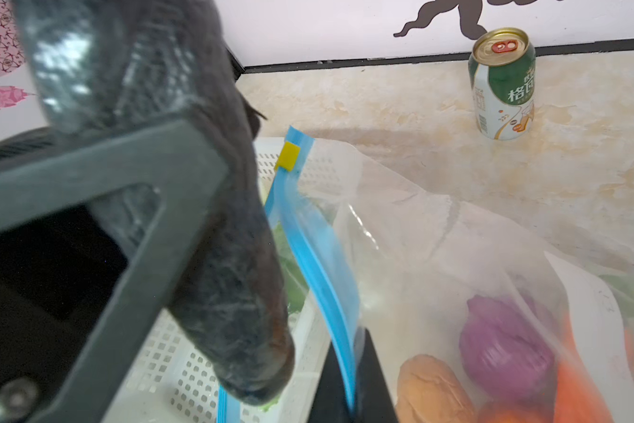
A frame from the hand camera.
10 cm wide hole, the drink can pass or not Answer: Yes.
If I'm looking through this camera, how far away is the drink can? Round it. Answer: About 33 cm.
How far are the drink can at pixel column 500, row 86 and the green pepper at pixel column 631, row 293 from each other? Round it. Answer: About 21 cm.
